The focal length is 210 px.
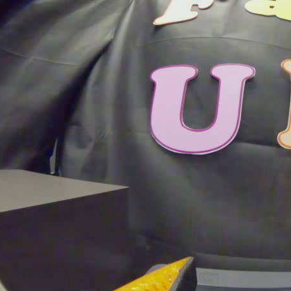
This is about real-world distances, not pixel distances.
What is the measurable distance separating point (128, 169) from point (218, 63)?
0.451m

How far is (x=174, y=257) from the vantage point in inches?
21.86

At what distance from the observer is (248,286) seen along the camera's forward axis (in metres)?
0.278

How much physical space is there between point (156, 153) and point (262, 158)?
29.6 cm

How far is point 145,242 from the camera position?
606 millimetres

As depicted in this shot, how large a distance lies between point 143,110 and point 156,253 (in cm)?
50.2

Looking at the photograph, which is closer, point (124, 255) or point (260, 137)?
point (124, 255)

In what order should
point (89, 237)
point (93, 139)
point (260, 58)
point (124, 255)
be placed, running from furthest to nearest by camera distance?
point (93, 139), point (260, 58), point (124, 255), point (89, 237)

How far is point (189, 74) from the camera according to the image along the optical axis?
0.603 meters

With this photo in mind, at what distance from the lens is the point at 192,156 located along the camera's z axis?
55.9 centimetres

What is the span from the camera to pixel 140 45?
2.344 ft

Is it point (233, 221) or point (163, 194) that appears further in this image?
point (163, 194)

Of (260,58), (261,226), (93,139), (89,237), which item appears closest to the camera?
(89,237)

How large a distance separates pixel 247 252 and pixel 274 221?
0.434 feet

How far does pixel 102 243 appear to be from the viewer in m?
0.289

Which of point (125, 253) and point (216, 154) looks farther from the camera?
point (216, 154)

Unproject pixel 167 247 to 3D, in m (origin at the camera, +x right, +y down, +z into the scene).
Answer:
(0.040, 0.344, 0.569)

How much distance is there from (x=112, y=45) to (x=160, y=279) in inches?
33.17

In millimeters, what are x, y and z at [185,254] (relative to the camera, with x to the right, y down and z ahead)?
(91, 362, 538)

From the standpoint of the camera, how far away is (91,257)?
0.258 metres

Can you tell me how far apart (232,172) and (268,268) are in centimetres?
34.5

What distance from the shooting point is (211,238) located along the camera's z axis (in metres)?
0.508

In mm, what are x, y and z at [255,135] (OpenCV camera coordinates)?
(283, -37, 491)
